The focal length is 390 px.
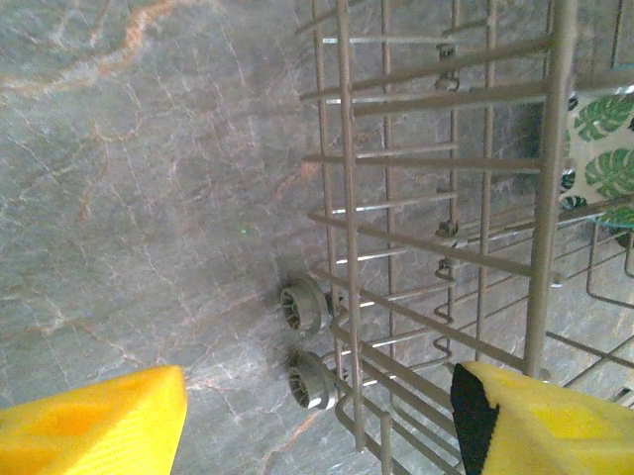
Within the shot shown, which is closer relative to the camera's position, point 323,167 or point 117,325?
point 117,325

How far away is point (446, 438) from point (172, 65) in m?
0.380

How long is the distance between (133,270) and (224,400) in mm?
99

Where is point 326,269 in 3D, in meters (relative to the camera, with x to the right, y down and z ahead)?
(0.010, 0.021, 0.261)

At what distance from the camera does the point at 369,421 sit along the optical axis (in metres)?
0.305

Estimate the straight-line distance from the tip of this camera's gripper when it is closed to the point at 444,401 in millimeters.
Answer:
93

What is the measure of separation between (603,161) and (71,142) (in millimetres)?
400

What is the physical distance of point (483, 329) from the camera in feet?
1.196

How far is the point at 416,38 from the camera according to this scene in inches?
10.61

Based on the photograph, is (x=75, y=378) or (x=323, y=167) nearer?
(x=75, y=378)

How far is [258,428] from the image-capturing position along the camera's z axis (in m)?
0.254

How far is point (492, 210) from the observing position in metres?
0.348

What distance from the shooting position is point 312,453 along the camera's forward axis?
28.2 centimetres

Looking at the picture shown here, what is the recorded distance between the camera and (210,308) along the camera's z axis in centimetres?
22.3

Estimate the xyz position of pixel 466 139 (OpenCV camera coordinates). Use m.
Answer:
(0.125, -0.081, 0.314)

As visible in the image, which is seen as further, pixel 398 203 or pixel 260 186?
pixel 398 203

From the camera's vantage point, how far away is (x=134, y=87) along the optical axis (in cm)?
18.4

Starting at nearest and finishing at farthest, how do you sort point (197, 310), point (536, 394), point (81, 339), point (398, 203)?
point (536, 394), point (81, 339), point (197, 310), point (398, 203)

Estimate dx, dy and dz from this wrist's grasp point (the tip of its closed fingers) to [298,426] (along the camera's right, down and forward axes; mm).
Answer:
(-11, 97, 178)

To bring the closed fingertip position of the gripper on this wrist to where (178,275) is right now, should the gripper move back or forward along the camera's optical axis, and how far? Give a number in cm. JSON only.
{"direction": "forward", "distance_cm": 11.6}

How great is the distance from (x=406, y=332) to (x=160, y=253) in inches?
7.88

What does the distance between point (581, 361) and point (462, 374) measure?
545mm

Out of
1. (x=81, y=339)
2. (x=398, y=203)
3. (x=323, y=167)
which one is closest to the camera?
(x=81, y=339)

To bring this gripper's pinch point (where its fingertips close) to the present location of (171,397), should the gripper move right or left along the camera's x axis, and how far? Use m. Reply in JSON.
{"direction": "left", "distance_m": 0.033}

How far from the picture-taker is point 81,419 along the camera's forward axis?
0.073m

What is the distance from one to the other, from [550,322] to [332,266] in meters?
0.331

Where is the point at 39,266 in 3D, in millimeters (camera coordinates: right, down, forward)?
(-124, 13, 176)
